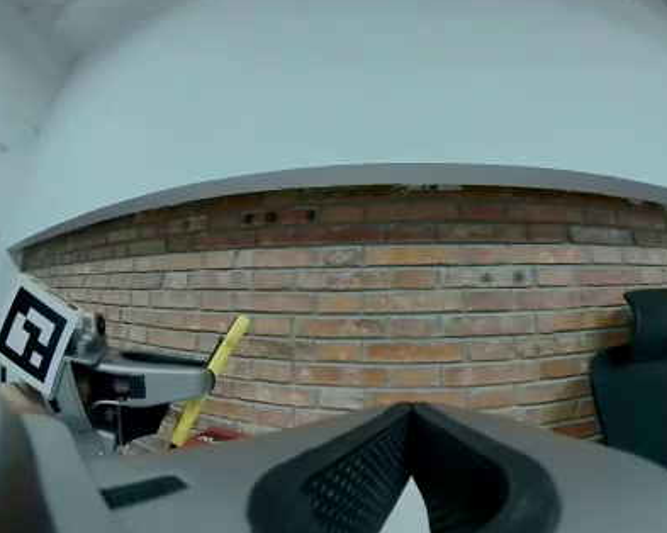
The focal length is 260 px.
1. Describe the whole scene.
The camera looks over a grey gripper with dark, textured fingers towards a wall of reddish-brown bricks. On the left is grey and black equipment with a black-and-white marker and a long yellow piece beside it. Part of a dark chair shows at the right edge, and a pale, plain surface fills the upper part of the view.
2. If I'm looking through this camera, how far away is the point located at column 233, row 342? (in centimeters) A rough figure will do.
26 cm.
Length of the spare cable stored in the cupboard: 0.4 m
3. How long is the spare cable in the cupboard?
The spare cable is 0.4 m long.
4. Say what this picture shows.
A wide-angle view past a gripper's dark fingers shows a brick wall below a plain pale surface, with some grey equipment on the left and part of a dark chair on the right.
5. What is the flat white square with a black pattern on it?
It is a printed fiducial marker, the kind of tag cameras use for tracking.
